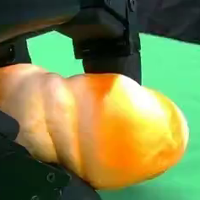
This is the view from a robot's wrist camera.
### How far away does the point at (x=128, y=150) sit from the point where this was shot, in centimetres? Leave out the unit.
11.9

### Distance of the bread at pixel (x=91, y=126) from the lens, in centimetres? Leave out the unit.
11.7

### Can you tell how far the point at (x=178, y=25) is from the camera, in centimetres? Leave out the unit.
100.1

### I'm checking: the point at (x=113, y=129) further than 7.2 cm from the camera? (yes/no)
yes

